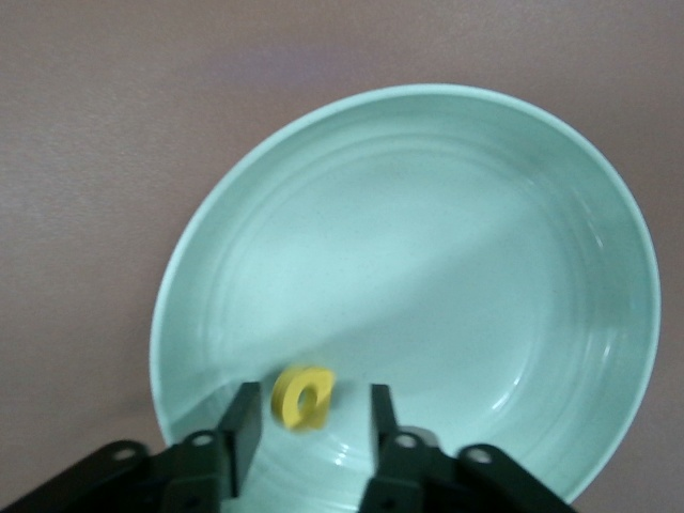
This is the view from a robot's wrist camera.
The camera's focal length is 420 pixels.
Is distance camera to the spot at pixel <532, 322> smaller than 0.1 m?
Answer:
No.
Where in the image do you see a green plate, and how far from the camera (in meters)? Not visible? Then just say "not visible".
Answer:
<428, 257>, 0.170 m
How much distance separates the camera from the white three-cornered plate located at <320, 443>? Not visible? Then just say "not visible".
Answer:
not visible
